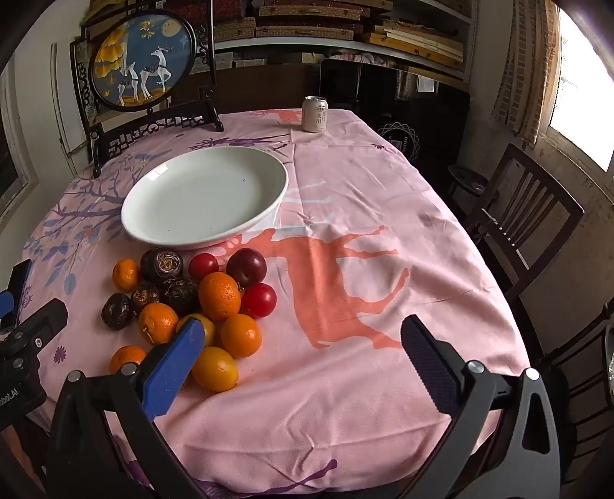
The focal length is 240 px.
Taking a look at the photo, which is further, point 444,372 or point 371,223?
point 371,223

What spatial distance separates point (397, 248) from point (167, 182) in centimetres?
38.1

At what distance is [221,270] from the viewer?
249mm

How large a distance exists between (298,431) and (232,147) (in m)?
0.431

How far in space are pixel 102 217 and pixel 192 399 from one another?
36.0cm

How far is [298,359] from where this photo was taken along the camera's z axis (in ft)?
0.609

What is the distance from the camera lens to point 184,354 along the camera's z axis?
0.276 ft

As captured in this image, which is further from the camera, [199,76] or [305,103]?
[199,76]

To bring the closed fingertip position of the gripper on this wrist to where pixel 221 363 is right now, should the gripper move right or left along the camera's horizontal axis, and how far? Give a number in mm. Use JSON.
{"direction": "left", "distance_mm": 62}

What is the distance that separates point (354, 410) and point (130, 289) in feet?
0.837

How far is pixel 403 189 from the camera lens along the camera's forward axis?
36.2 cm

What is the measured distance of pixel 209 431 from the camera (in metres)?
0.130

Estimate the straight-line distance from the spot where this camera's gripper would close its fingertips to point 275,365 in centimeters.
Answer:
8.4

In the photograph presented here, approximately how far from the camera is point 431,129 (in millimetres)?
1131

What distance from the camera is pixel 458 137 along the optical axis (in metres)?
1.144

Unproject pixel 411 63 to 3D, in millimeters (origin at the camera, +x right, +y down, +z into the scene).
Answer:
(642, -1115, 961)

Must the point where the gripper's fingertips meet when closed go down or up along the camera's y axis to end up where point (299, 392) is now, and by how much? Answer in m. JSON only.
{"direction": "down", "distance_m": 0.074}

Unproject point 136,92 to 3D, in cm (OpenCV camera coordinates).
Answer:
(-44.1, -41.7, 39.6)

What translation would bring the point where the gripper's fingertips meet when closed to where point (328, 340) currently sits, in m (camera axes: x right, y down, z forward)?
(0.021, 0.044, 0.070)

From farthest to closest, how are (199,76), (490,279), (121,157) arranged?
(199,76) → (121,157) → (490,279)

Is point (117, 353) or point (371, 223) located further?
point (371, 223)

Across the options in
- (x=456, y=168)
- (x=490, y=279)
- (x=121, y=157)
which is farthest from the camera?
(x=456, y=168)

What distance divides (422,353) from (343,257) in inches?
7.18

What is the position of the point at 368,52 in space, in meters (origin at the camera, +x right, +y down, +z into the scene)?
(0.386, -1.176, 0.993)

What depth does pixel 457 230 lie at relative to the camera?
11.55 inches

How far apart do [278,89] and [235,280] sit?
120.4 centimetres

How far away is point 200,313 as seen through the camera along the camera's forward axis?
7.93 inches
